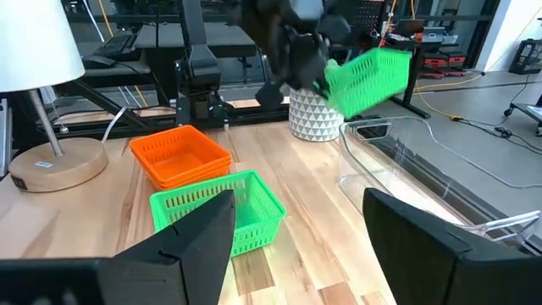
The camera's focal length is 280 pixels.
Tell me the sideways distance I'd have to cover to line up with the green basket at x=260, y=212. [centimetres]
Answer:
Left 3.7 cm.
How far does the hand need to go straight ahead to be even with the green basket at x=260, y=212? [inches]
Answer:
Roughly 10.0 in.
